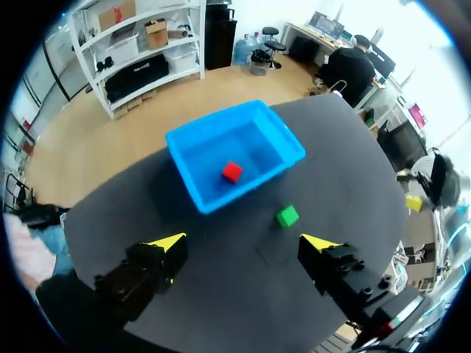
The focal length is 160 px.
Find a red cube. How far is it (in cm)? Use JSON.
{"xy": [232, 173], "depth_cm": 29.0}
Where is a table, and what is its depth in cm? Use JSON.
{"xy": [243, 240], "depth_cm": 28.3}
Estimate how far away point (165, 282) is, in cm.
6.4
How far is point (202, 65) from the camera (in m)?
1.281
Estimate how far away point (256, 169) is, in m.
0.333
